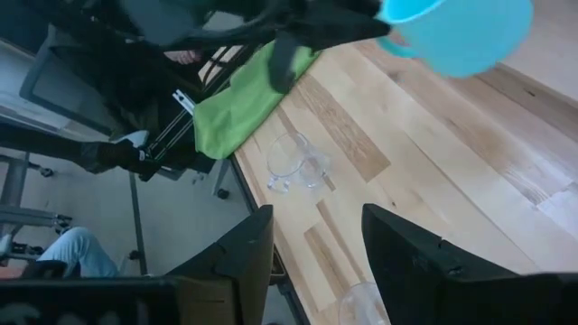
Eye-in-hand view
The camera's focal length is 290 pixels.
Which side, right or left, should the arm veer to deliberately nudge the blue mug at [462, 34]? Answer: right
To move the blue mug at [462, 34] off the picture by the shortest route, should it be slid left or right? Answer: right
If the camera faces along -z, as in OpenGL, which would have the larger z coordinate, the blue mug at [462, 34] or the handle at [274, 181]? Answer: the blue mug
